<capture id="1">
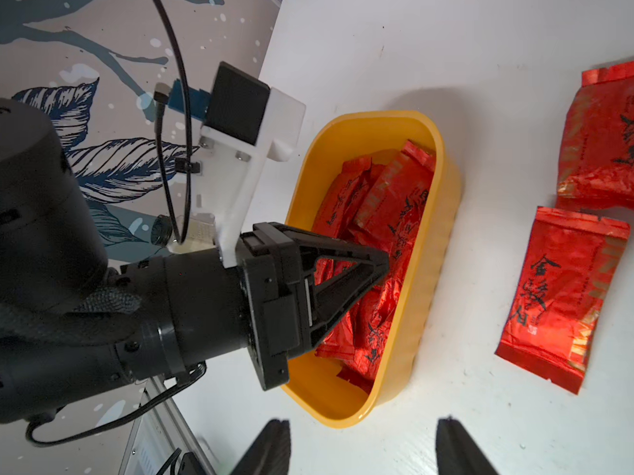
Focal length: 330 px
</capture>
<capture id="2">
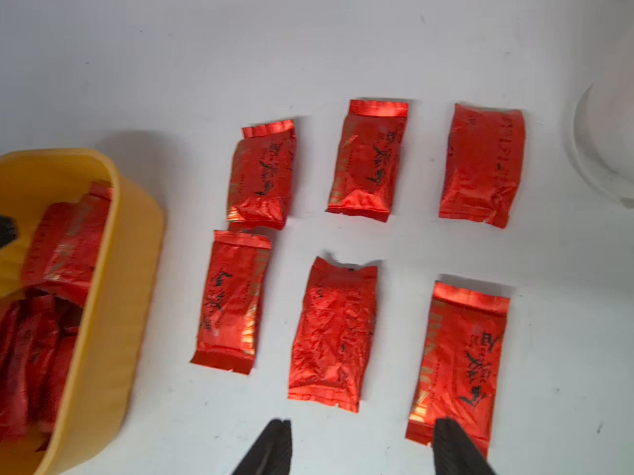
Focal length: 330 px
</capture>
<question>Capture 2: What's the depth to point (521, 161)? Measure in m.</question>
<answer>0.239 meters</answer>
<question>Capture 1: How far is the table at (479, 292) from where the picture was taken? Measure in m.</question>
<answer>0.249 meters</answer>
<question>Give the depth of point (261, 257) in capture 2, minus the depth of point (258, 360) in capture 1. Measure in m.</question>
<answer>0.112 meters</answer>
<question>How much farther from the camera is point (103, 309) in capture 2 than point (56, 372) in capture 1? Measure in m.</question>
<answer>0.117 meters</answer>
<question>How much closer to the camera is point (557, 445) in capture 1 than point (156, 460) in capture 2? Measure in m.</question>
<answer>0.087 meters</answer>
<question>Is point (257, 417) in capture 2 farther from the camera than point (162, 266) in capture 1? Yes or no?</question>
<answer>yes</answer>
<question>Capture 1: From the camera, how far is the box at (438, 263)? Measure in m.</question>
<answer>0.265 meters</answer>
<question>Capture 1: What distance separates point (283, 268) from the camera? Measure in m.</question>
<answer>0.167 meters</answer>
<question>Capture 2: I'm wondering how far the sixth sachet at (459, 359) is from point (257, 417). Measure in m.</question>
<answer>0.163 meters</answer>
